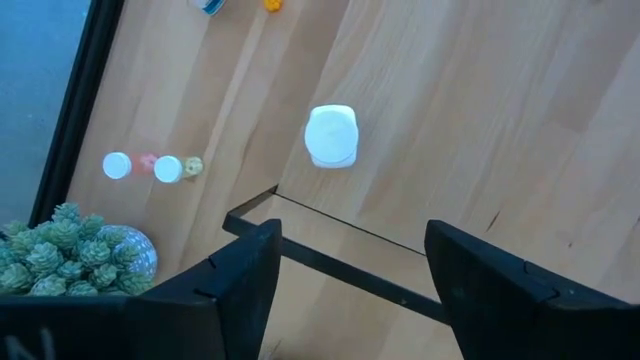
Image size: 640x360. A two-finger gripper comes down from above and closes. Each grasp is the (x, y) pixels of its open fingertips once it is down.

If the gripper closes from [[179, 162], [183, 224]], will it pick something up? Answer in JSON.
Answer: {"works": false, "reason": "finger_hits_object"}

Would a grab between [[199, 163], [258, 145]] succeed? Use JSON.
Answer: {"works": false, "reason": "misses"}

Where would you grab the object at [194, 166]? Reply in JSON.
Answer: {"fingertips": [[178, 145], [186, 189]]}

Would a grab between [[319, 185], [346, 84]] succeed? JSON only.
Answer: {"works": true}

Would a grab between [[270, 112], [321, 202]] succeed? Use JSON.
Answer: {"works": false, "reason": "slips"}

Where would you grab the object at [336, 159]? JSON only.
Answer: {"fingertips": [[296, 140], [368, 135]]}

